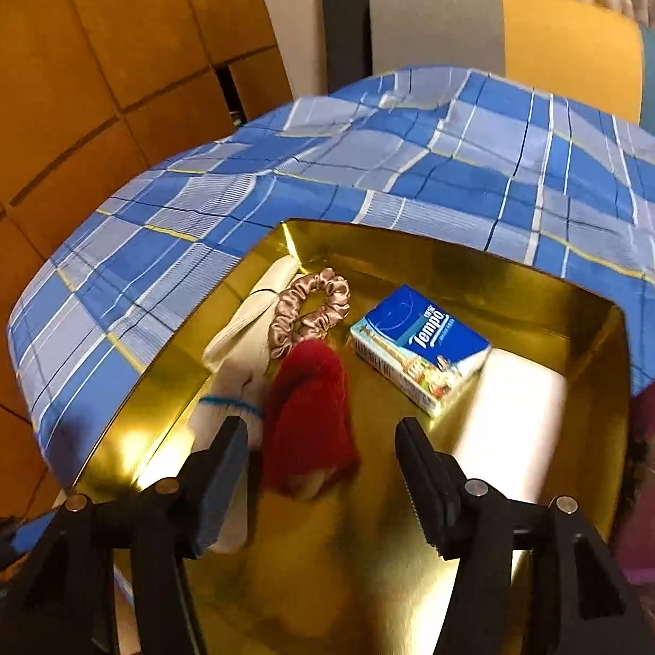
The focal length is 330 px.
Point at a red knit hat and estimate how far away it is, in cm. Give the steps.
Pixel: (306, 412)
Opposite edges: (264, 423), (348, 408)
Apparent size = sqrt((348 - 264)^2 + (423 - 408)^2) = 85 px
Actual size: about 4.7 cm
Distance = focal length * actual size / apparent size = 330 * 4.7 / 85 = 18.2 cm
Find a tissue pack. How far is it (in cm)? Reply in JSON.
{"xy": [423, 350], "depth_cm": 18.0}
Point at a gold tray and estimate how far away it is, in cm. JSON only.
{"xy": [341, 572], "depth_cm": 14.7}
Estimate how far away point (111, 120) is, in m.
0.591
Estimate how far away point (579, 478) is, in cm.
13.3
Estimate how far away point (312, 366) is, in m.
0.187
